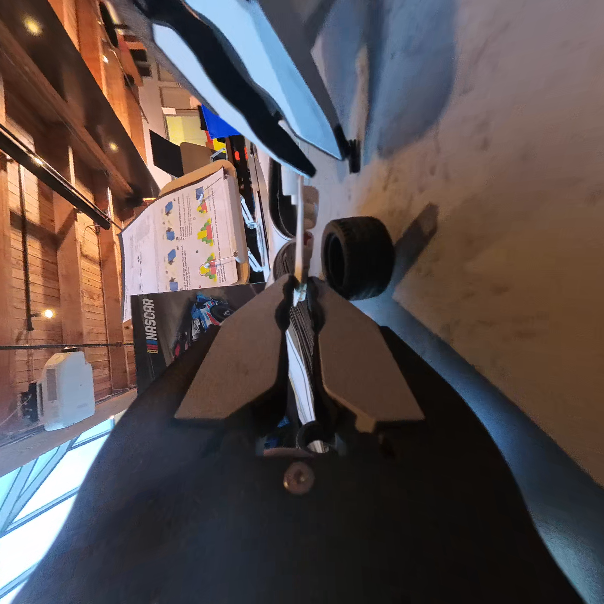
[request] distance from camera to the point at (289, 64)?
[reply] About 9.7 cm
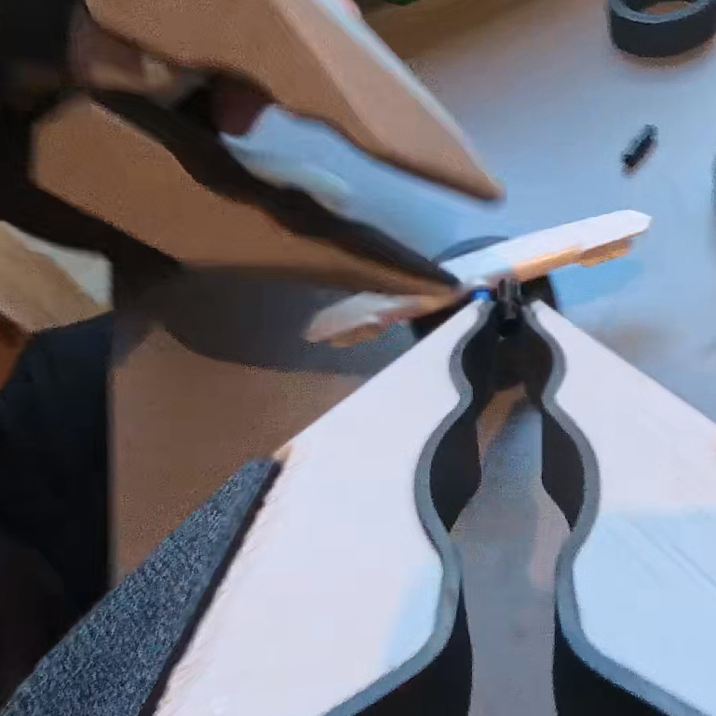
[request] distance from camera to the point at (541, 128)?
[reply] About 27.5 cm
